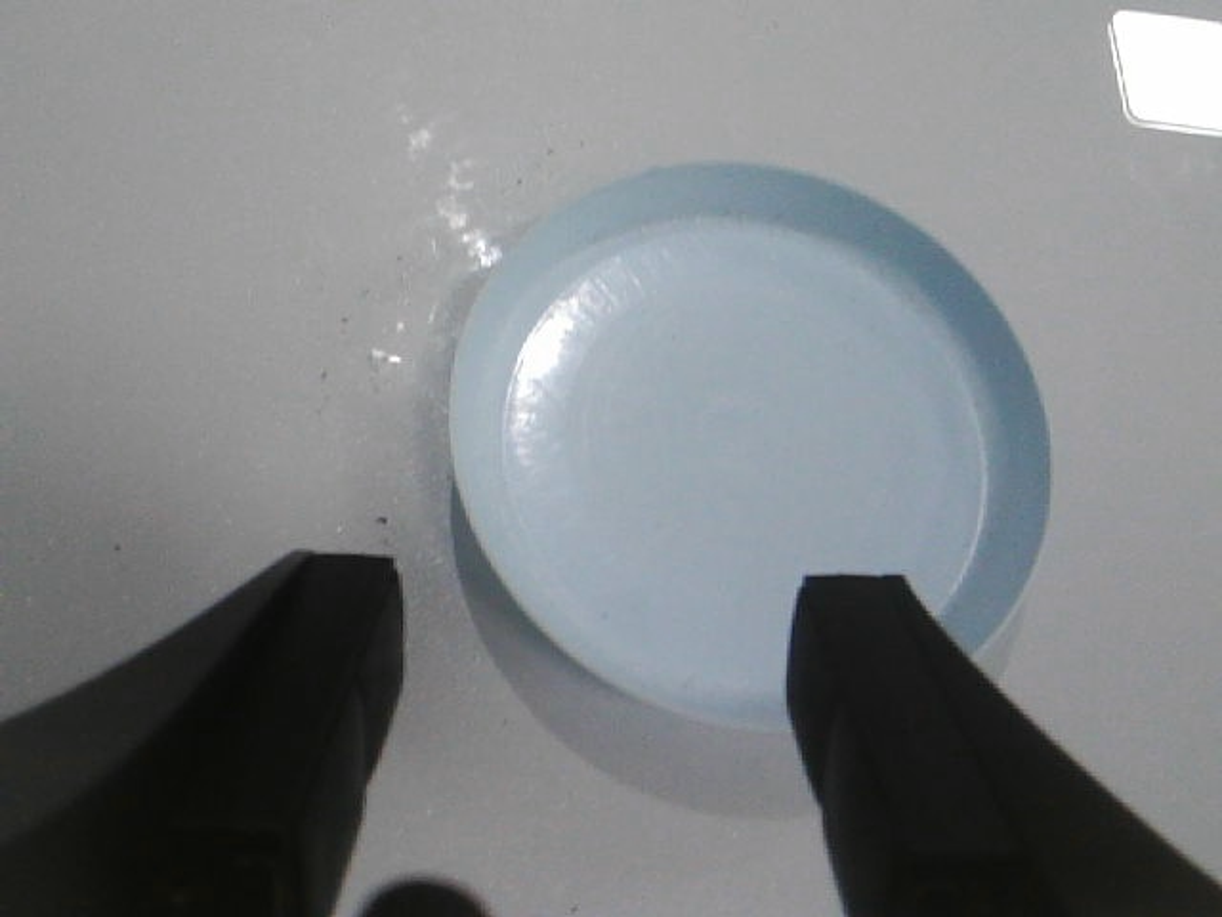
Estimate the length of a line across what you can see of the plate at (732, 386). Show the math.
Physical span ≈ 18.3 cm
Edge pixels: (481, 543), (1011, 330)
Span in pixels = √((1011 - 481)² + (543 - 330)²) = 571 px
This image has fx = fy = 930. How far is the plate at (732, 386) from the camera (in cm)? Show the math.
Distance from the camera = focal length · physical span / span in pixels = 930 · 18.3 / 571 = 29.8 cm
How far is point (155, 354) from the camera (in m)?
0.298
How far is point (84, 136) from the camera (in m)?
0.333
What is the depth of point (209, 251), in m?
0.316
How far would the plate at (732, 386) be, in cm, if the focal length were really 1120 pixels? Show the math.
Distance from the camera = focal length · physical span / span in pixels = 1120 · 18.3 / 571 = 35.9 cm
